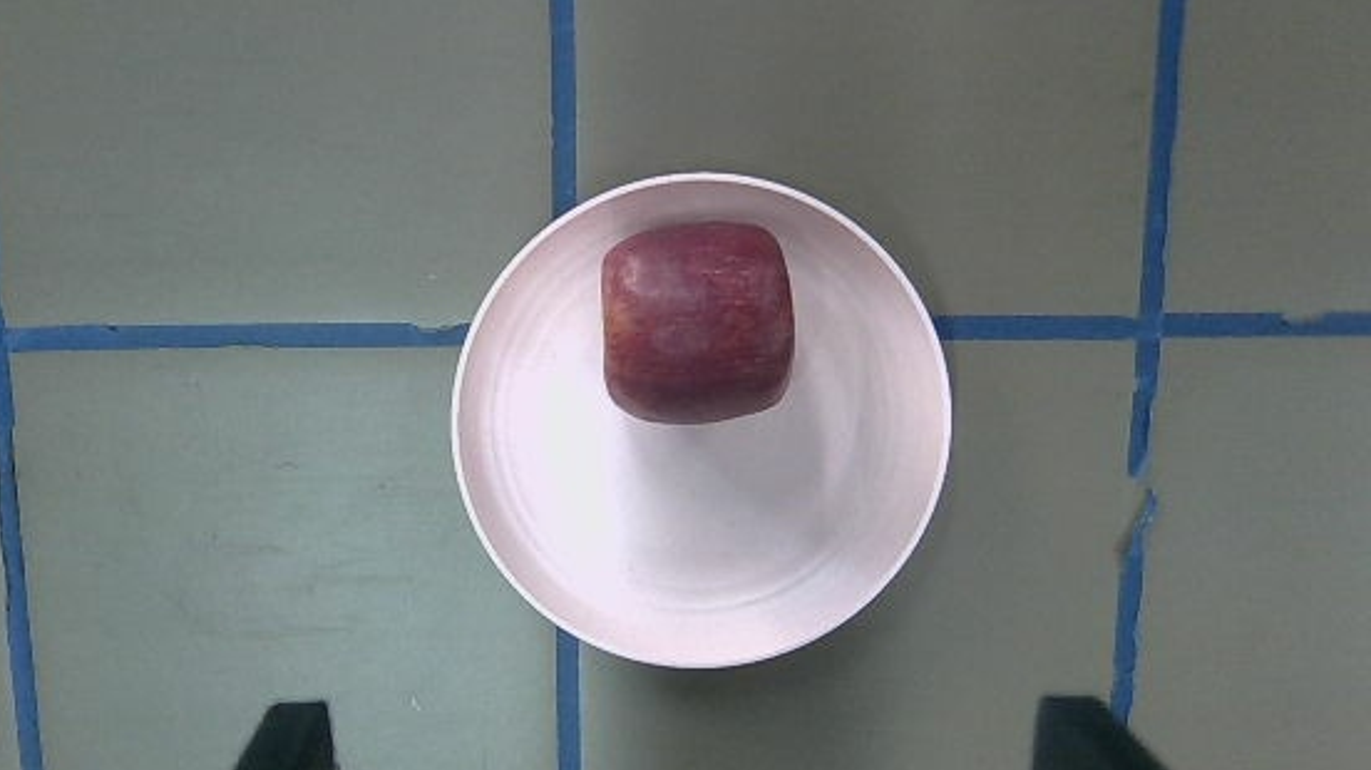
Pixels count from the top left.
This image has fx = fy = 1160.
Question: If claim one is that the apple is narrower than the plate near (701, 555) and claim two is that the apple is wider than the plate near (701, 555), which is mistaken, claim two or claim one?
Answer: Claim two.

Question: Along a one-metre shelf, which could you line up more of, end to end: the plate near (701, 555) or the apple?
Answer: The apple.

